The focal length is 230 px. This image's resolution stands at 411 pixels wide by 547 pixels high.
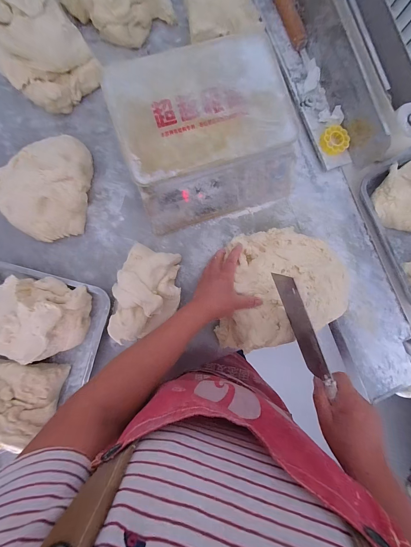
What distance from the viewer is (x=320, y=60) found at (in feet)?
1.785

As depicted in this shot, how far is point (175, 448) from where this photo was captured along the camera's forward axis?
0.702 ft

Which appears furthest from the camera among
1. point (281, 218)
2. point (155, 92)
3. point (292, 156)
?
point (281, 218)

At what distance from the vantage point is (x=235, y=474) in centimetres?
20.3

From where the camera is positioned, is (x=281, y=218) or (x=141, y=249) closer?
(x=141, y=249)

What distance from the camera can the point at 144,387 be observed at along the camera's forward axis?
0.982ft

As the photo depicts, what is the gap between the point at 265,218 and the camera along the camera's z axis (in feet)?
1.787

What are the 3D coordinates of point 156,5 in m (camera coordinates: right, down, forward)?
(-0.108, -0.593, 0.514)

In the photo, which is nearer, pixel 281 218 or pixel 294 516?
pixel 294 516

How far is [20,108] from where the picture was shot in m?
0.507

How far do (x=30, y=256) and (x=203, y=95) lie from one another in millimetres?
482

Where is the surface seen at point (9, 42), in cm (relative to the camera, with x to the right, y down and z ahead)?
(-36.9, -43.7, 43.9)

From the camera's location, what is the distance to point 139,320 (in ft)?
1.434

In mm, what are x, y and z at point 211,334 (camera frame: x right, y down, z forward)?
(13, 135, 518)

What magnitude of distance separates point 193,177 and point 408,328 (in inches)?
24.23

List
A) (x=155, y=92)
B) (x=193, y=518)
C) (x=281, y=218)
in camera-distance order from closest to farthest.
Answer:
(x=193, y=518), (x=155, y=92), (x=281, y=218)

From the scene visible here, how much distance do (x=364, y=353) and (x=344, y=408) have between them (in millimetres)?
303

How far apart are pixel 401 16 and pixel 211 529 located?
1.722 meters

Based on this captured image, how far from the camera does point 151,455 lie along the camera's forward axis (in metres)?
0.204

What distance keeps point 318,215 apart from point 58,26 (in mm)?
637

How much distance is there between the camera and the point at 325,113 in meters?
0.550

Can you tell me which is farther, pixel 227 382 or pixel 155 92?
pixel 155 92

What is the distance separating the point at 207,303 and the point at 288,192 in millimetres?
339
